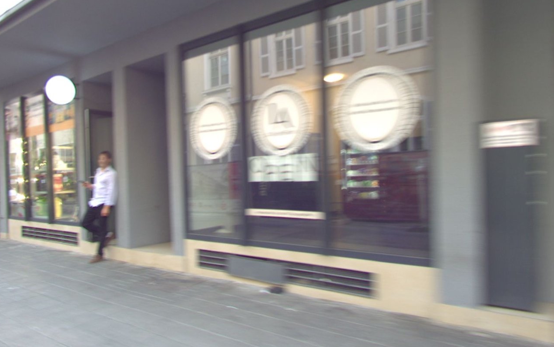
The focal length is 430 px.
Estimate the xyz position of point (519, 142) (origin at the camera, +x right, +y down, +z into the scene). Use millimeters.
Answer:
(1960, -241, 3692)

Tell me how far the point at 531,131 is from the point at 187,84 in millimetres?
4166

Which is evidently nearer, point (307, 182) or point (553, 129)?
point (553, 129)

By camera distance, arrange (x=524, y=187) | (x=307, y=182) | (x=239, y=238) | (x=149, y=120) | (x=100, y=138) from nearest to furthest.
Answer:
(x=524, y=187), (x=307, y=182), (x=239, y=238), (x=149, y=120), (x=100, y=138)

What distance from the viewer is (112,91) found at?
8.15 meters

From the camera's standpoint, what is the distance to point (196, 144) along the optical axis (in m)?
5.91

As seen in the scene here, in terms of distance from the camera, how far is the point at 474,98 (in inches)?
148

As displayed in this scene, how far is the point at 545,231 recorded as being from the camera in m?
3.62

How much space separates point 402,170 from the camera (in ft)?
33.6

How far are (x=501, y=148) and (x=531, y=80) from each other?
70 centimetres

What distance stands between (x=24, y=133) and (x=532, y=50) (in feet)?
30.6

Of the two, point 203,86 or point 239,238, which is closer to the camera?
point 239,238

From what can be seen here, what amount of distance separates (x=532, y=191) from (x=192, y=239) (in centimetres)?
401

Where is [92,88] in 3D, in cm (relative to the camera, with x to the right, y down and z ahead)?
(-340, -152, 781)

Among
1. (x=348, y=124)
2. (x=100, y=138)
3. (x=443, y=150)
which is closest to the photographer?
(x=443, y=150)

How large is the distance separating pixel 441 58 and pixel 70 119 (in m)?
6.76

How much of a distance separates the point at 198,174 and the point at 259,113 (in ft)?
5.21

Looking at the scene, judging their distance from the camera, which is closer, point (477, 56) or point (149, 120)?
point (477, 56)

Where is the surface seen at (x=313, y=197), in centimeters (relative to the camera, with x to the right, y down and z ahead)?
(84, 54, 1024)

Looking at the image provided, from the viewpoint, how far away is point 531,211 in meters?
3.63

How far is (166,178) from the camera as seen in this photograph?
24.3 feet

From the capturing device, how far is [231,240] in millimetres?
6644

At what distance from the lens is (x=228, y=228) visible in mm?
6783
